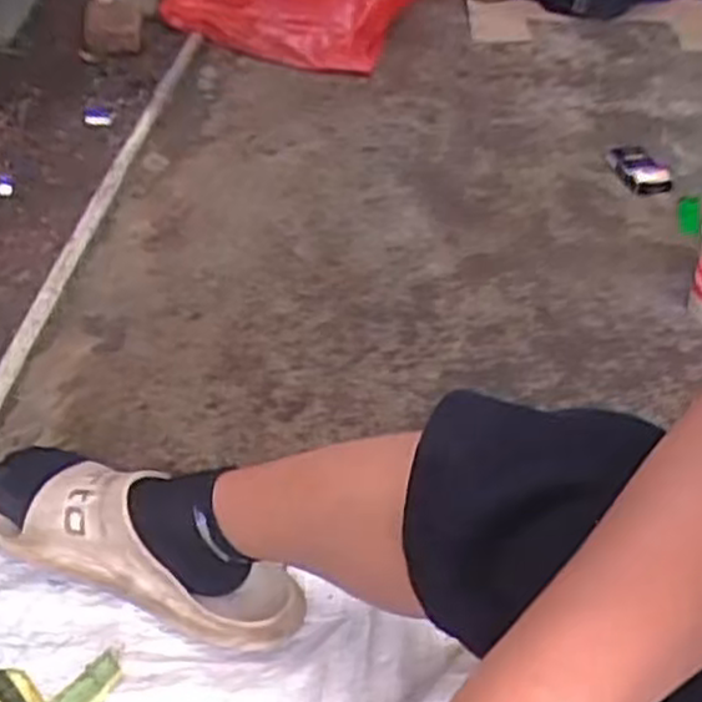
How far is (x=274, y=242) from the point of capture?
1.19 m

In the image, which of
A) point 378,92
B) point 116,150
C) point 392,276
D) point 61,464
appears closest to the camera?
point 61,464

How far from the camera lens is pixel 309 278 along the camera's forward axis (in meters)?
1.13

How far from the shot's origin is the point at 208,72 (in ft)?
4.82

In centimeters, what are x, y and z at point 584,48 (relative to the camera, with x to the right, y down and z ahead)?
(42.7, -54.4, 177.3)

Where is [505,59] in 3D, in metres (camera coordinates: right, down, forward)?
(0.270, -0.499, 1.686)

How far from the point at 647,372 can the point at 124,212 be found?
65.5 cm

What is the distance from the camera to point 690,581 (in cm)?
31.4

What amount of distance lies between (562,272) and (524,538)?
30.67 inches

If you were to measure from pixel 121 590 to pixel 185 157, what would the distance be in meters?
0.67

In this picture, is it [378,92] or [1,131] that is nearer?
[1,131]

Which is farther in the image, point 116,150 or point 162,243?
point 116,150

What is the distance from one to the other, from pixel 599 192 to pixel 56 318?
77.1 centimetres

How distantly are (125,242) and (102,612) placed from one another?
1.723 feet

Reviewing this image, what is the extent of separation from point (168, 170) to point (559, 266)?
513 millimetres

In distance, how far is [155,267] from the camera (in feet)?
3.68

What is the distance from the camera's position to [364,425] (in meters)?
0.94

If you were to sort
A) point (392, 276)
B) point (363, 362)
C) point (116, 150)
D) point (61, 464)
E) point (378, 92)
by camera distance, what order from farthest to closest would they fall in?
point (378, 92) → point (116, 150) → point (392, 276) → point (363, 362) → point (61, 464)

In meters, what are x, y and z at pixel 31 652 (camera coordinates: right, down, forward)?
(-0.261, 0.246, 0.719)

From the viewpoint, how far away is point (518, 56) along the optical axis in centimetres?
171.7

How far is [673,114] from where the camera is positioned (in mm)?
1583

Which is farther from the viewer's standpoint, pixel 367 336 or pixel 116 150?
pixel 116 150

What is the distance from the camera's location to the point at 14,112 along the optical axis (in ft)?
4.17
